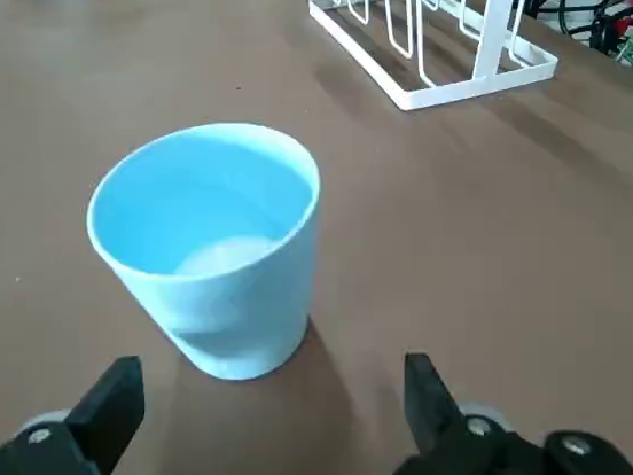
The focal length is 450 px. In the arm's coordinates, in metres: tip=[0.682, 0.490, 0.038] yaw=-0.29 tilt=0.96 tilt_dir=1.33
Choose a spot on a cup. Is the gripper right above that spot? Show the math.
Cup: at (210, 252)
Where the gripper would land: (277, 357)
Offset right in the image ≈ -0.033 m
Offset up in the image ≈ 0.054 m
Image right, in the arm's axes = (cos(yaw), sin(yaw)) = (cos(-0.29), sin(-0.29)) = (0.958, -0.286)
Image up, in the arm's axes = (-sin(yaw), cos(yaw)) = (0.286, 0.958)
Move = offset right * image right + offset up * image up = -0.033 * (0.958, -0.286) + 0.054 * (0.286, 0.958) = (-0.016, 0.061) m
New position = tip + move = (0.682, 0.490) + (-0.016, 0.061) = (0.666, 0.551) m
Distance to move = sqrt((-0.016)^2 + 0.061^2) = 0.063 m
Lined up (within 0.02 m)? 0.063 >= 0.02, so no
